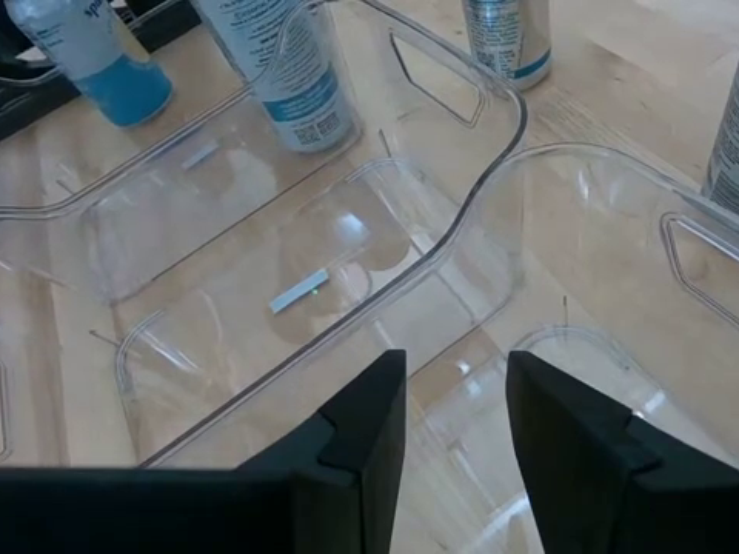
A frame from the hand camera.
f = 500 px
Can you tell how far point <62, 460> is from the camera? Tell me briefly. From the lens, point <62, 460> is about 29.9 cm away.
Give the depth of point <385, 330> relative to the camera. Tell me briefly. From the lens, point <385, 330> is about 27.2 cm away.
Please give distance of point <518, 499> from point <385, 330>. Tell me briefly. Measured point to point, point <518, 499> and point <385, 330> are 10.8 cm apart.
